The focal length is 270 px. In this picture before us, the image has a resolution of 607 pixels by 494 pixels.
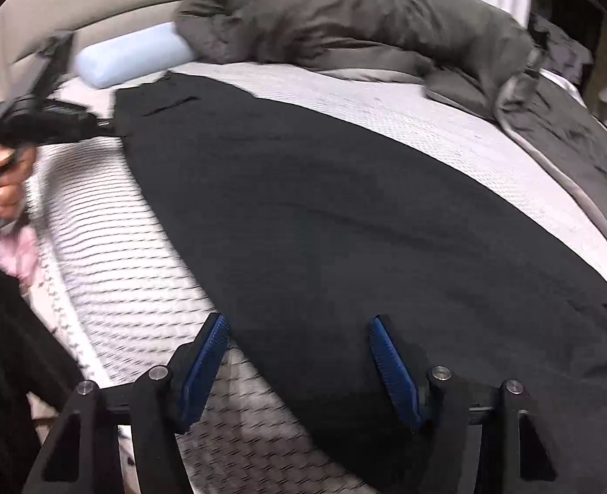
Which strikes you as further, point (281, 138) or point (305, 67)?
point (305, 67)

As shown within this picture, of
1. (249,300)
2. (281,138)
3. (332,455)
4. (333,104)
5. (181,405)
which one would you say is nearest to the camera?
(181,405)

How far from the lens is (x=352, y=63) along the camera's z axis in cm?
54.1

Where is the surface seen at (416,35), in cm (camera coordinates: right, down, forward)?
(30.5, -56.4, 50.9)

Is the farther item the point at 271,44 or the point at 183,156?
the point at 271,44

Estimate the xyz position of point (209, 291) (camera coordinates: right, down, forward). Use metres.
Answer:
(-0.054, 0.025, 0.148)

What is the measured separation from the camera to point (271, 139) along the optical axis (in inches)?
10.07

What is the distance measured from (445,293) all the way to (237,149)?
0.215 m

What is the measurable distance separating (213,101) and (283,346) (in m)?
0.353

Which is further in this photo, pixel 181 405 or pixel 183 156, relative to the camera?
pixel 183 156

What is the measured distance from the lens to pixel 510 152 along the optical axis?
0.377 m

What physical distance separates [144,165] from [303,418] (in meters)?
0.262

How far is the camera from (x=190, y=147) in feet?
0.817

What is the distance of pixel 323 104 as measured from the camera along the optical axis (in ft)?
1.315

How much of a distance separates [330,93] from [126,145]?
0.364m

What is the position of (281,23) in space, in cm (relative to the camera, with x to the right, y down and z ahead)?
(-5.0, -54.8, 49.5)

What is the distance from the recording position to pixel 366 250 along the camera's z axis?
0.161 metres

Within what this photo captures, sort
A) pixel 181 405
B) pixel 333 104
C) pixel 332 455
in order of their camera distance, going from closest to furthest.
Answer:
pixel 181 405 < pixel 332 455 < pixel 333 104

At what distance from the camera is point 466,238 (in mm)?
170

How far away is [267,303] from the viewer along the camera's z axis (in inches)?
5.52

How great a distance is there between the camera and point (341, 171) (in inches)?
8.54

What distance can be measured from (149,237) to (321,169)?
0.486ft

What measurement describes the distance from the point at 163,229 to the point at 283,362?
0.131 meters
